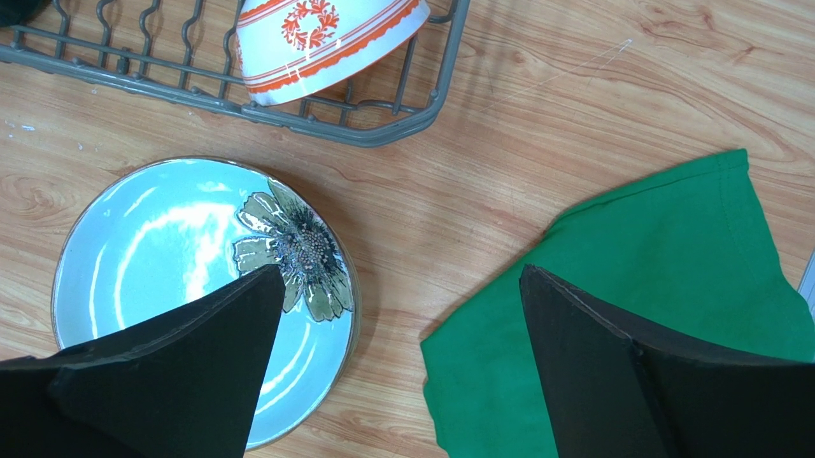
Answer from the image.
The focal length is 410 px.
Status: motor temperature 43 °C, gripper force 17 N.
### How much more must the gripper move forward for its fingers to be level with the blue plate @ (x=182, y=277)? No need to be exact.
73 millimeters

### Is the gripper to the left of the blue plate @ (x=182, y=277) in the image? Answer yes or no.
No

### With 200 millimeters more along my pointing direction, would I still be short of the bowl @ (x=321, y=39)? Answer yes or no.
No

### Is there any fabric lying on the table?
Yes, there is a piece of fabric lying on the table.

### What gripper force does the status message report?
The reported gripper force is 17 N.

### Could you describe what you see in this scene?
A wooden-looking surface holds a shiny light blue dish with a flower design on the left and a green cloth on the right. At the top, a grey wire rack holds a white bowl with orange-red patterns. Two dark gripper fingers reach in from the bottom of the view.

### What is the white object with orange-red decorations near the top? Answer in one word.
Bowl

